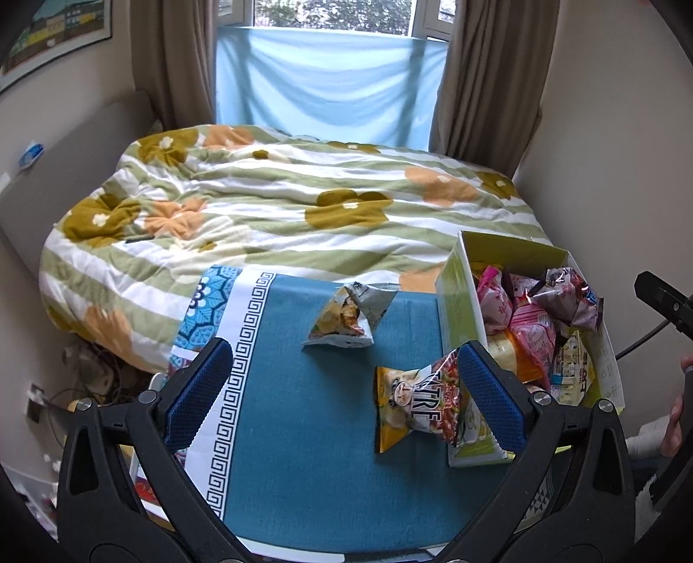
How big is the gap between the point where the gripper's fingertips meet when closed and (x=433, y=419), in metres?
0.188

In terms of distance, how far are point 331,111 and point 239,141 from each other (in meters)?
0.535

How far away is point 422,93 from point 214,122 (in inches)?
45.43

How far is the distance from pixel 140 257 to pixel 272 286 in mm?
555

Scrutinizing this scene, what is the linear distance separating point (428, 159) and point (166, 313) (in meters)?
1.212

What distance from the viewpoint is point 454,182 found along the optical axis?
3.130 feet

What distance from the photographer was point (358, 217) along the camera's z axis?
0.816 meters

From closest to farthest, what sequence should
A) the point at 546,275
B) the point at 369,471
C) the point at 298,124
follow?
the point at 369,471, the point at 546,275, the point at 298,124

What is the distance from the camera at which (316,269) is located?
2.225ft

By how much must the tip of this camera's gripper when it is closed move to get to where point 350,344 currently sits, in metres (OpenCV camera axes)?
(0.007, 0.066, 0.200)

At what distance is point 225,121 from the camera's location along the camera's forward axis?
128.9 cm

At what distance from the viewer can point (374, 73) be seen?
1.116 metres

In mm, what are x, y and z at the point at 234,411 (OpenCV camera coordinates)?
(-145, 191, 291)

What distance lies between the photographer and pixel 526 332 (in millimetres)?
260

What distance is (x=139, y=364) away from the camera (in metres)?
0.561

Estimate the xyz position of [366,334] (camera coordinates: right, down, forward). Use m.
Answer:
(0.025, 0.080, 0.302)

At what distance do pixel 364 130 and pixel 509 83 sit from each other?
0.852 m

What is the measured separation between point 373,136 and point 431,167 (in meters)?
0.475

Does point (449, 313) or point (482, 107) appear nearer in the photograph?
point (449, 313)

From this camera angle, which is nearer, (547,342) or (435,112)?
(547,342)

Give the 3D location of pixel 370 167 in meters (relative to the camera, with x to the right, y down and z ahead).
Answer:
(0.100, -0.386, 0.995)

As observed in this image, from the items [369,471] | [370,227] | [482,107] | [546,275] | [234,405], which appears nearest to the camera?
[369,471]

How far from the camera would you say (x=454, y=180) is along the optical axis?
96.2 centimetres

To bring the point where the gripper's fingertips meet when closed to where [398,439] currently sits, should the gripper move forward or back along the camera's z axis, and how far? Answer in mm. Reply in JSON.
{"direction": "forward", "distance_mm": 131}

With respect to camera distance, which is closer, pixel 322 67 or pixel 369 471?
pixel 369 471

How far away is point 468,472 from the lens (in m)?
0.243

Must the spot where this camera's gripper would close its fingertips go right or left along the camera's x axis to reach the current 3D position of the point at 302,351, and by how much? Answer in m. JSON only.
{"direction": "left", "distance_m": 0.060}
